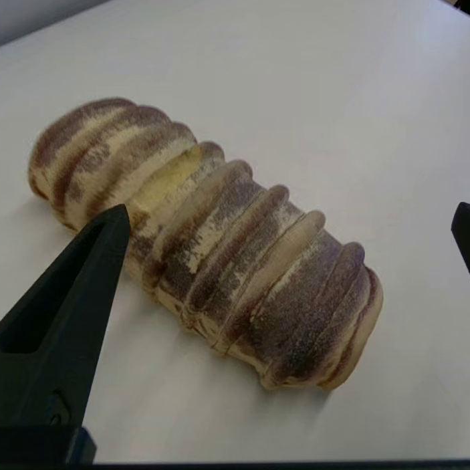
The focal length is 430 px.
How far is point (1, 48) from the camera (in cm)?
24.2
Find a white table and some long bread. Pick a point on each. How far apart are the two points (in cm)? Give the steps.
White table: at (432, 109), depth ≈ 29.7 cm
Long bread: at (204, 249), depth ≈ 15.2 cm
Gap in the image plane ≈ 16.5 cm
Depth gap = 29.7 − 15.2 = 14.5 cm
Distance = √(gap in the image plane² + depth gap²) = √(16.5² + 14.5²) = 22.0 cm
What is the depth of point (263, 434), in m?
0.16
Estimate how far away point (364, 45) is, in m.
0.32
